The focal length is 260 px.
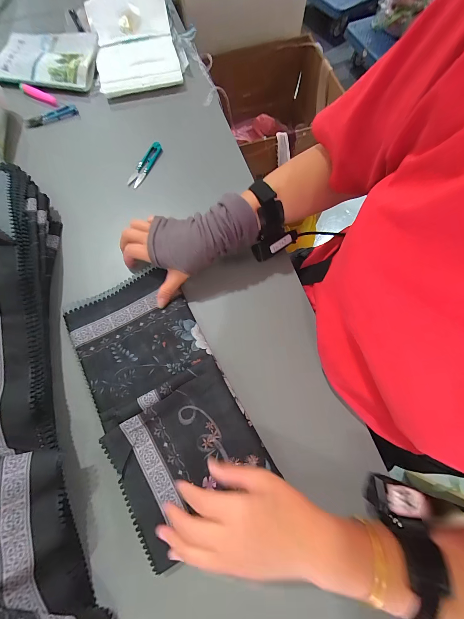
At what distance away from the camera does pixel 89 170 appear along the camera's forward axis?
0.590m

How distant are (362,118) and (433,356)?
242 millimetres

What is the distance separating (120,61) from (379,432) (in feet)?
2.655

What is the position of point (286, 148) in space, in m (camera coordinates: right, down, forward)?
(0.149, -0.434, 0.695)

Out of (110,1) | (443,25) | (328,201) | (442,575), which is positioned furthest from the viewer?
(110,1)

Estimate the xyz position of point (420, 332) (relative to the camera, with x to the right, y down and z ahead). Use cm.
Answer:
(14.8, 1.8, 20.3)

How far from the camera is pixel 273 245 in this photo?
0.397 metres

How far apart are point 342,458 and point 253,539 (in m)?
0.168

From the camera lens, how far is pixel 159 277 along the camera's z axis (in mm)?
398

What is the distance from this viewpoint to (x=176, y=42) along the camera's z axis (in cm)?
55.9

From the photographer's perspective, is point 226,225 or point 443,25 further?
point 226,225

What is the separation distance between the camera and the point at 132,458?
32.9 cm

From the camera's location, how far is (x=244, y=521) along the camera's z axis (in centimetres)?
23.9

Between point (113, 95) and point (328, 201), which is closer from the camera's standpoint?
point (328, 201)

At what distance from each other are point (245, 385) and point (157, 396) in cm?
13.3

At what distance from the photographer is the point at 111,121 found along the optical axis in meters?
0.517

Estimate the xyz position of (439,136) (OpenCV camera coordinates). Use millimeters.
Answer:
(154, -128, 190)

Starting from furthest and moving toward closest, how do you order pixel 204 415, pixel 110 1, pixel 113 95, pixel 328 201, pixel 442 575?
pixel 110 1, pixel 113 95, pixel 328 201, pixel 204 415, pixel 442 575

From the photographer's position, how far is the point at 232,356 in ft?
1.351

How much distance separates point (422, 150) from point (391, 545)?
1.153 feet

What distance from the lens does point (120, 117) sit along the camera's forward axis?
1.684 feet

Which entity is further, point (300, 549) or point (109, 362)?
point (109, 362)

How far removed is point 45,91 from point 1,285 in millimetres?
432
